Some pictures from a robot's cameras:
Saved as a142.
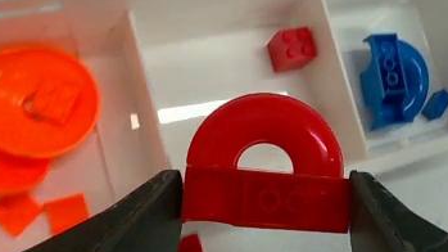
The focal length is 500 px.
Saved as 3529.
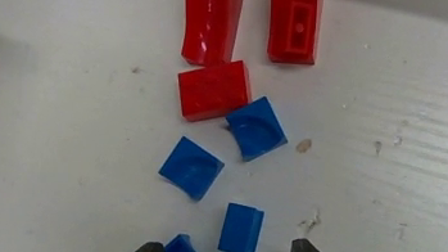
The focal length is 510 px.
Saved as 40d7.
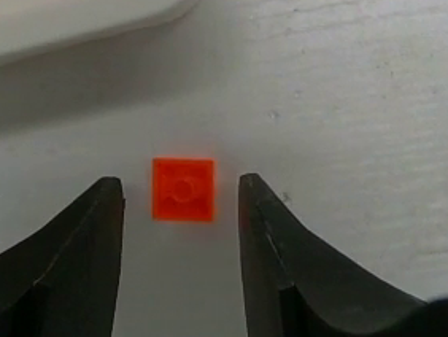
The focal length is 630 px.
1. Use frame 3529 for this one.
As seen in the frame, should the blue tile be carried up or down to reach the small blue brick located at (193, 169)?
Up
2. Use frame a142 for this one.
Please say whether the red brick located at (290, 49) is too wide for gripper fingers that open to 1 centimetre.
Yes
